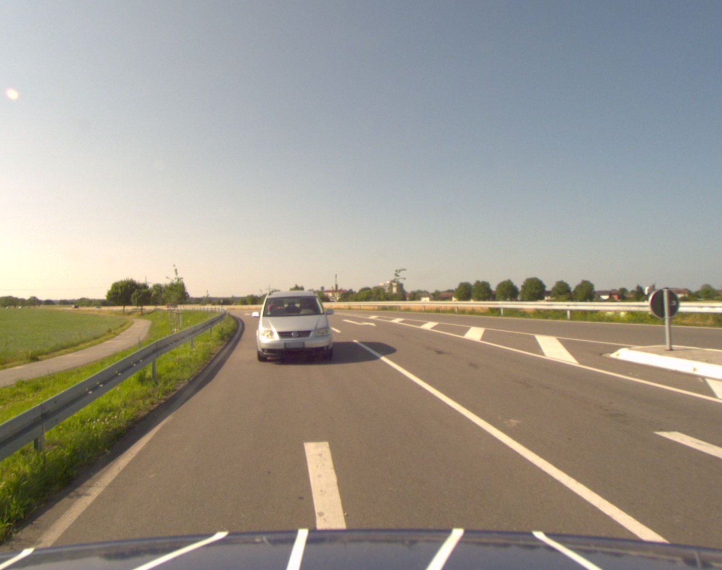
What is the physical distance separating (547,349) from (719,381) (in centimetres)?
462

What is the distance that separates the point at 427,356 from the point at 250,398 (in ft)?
18.4

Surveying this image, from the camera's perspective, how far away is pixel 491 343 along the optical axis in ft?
45.4

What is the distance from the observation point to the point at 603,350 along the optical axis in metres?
12.0

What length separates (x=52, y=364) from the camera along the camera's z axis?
65.6 ft

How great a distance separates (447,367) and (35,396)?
37.3 ft

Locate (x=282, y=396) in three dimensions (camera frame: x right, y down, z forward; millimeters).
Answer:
(-1341, 1840, 7396)

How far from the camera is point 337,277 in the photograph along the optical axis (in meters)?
60.7

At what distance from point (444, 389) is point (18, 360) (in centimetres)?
2203

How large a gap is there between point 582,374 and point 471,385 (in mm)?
2359

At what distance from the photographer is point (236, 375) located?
932 cm

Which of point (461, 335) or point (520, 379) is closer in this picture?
point (520, 379)

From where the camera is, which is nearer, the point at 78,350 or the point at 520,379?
the point at 520,379

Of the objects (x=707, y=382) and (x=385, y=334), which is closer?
(x=707, y=382)

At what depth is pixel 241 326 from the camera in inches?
884

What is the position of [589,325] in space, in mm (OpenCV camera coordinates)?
(8509, 1589, 18669)

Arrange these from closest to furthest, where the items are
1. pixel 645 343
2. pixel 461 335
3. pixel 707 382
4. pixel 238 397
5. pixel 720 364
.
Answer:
1. pixel 238 397
2. pixel 707 382
3. pixel 720 364
4. pixel 645 343
5. pixel 461 335

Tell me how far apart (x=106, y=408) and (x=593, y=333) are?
14936 mm

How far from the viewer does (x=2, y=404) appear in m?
10.6

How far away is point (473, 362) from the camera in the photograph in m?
10.6

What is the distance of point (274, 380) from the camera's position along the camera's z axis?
29.0ft

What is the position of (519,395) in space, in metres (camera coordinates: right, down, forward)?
(2.42, 1.74, 7.49)

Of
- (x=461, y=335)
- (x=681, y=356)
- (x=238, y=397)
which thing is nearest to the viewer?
(x=238, y=397)
